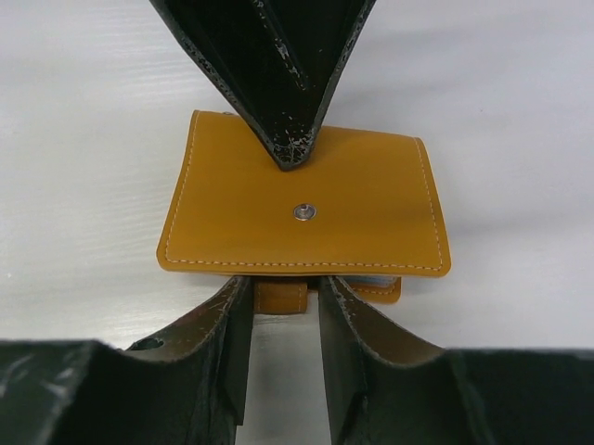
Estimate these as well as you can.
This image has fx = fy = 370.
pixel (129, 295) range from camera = 0.15 meters
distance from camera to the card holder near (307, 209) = 0.14 meters
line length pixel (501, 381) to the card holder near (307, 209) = 0.11 meters
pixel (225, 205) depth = 0.14 meters
